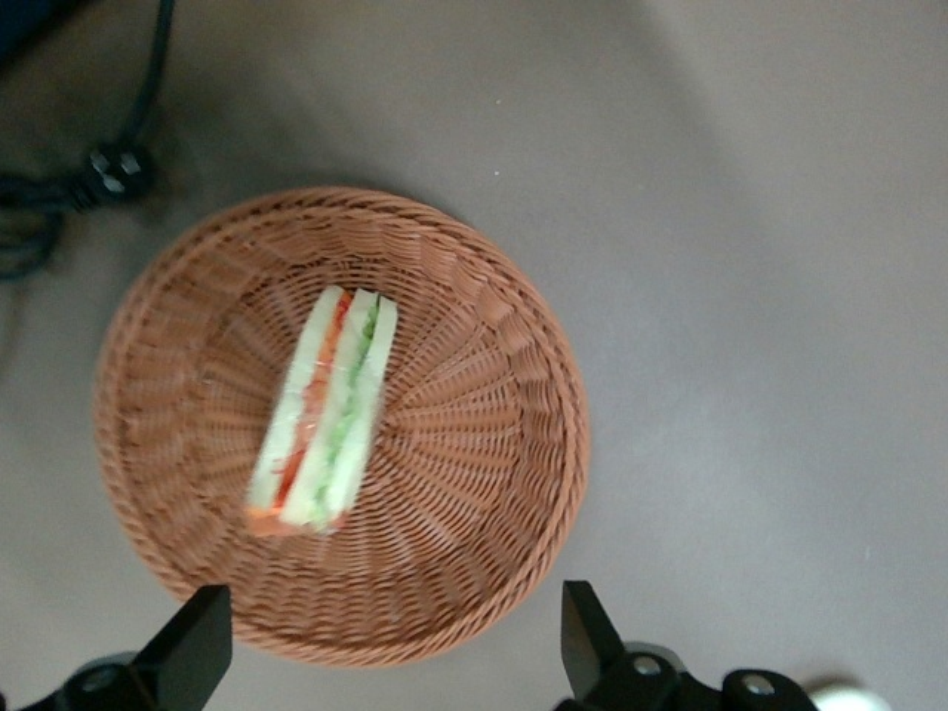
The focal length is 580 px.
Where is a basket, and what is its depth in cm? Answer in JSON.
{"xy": [462, 517], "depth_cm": 38.5}
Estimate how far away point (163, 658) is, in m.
0.107
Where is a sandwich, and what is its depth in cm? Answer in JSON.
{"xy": [317, 440], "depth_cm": 28.8}
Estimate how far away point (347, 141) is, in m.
0.358
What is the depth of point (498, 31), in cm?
34.6
